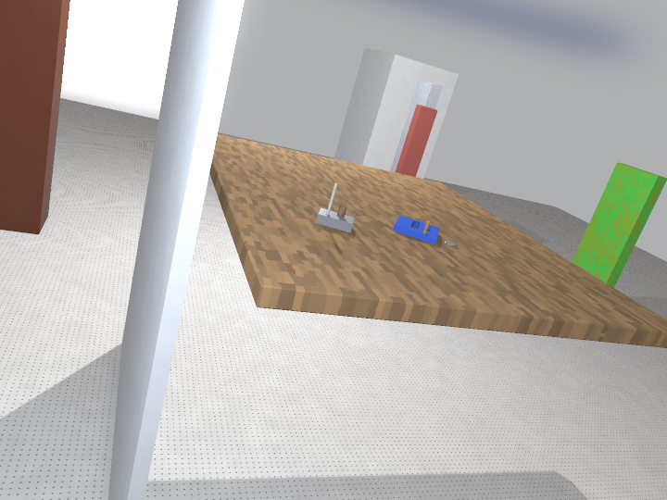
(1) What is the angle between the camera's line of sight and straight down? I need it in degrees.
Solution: ~71 deg
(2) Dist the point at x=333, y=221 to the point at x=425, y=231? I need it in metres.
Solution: ~0.193 metres
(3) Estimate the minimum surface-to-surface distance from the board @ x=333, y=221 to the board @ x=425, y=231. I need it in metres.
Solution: ~0.092 metres
